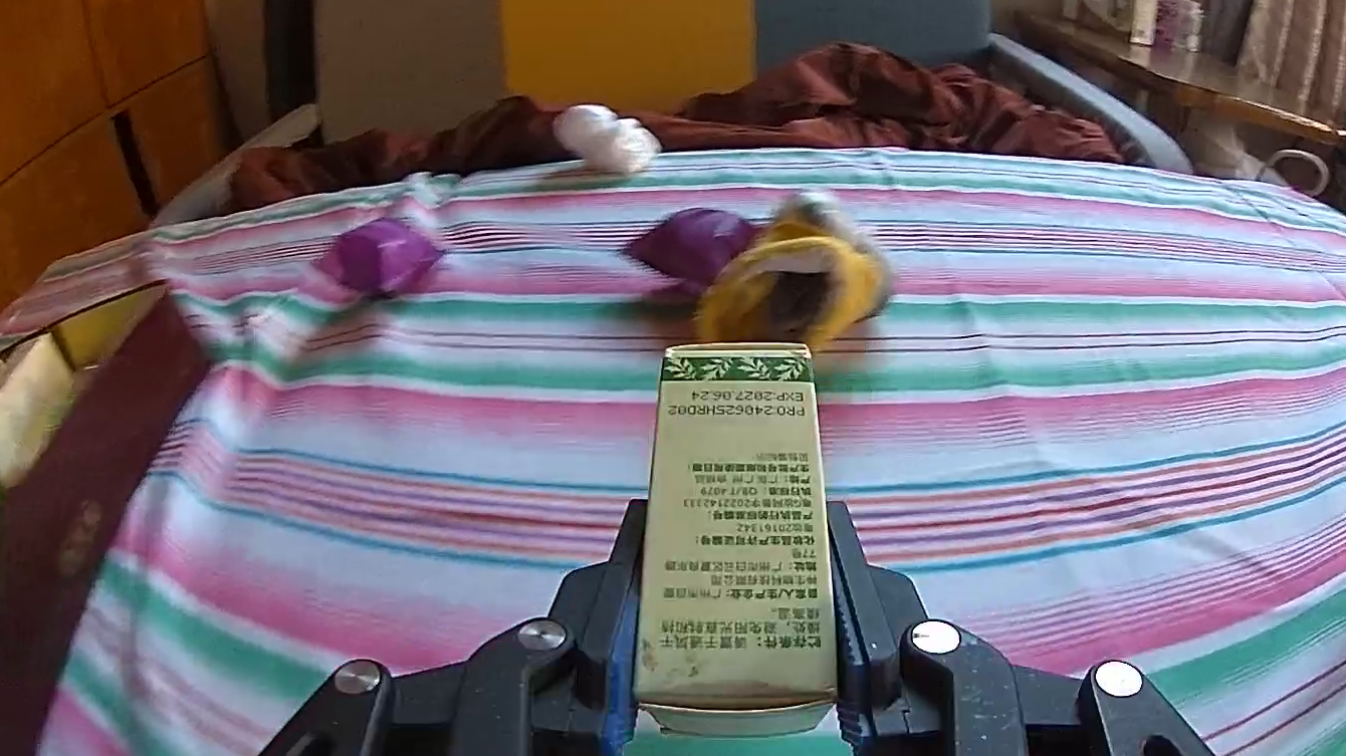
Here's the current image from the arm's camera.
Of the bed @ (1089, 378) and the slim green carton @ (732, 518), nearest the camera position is the slim green carton.
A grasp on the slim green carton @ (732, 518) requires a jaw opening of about three centimetres.
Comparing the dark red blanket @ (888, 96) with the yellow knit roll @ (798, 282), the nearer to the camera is the yellow knit roll.
